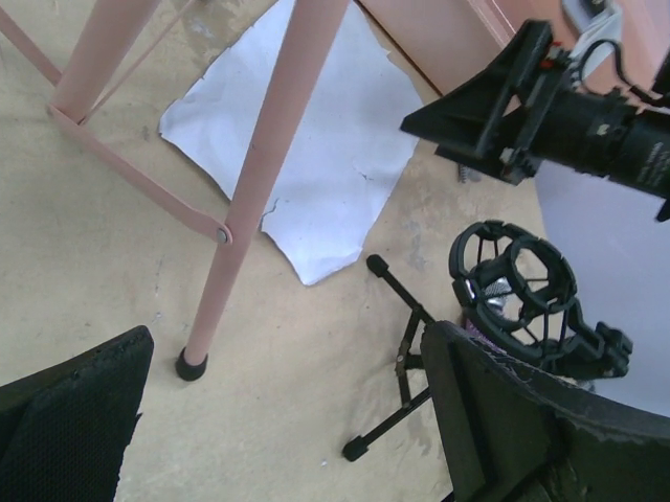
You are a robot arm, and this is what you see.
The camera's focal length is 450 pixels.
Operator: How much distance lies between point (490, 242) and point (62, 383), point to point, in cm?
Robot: ~28 cm.
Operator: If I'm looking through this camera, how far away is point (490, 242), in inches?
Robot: ~12 in.
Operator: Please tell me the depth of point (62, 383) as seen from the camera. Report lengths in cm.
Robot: ~9 cm.
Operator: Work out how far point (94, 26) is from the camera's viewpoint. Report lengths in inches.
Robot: ~7 in.
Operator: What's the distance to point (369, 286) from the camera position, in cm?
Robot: ~44 cm.
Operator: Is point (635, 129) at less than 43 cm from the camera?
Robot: Yep.
